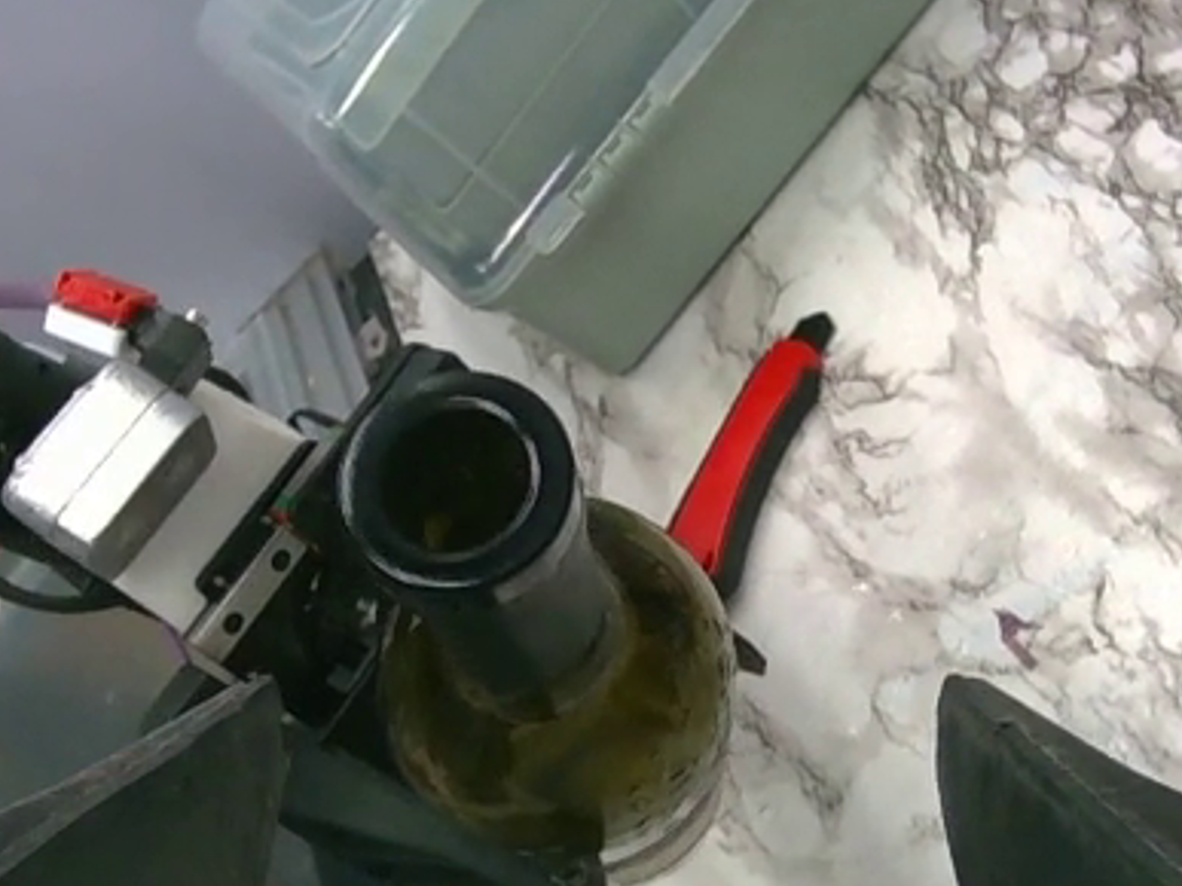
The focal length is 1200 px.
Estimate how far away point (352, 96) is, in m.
0.47
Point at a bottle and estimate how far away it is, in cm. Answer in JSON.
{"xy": [560, 646], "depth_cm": 18.2}
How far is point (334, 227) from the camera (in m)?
0.85
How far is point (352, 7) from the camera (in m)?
0.48
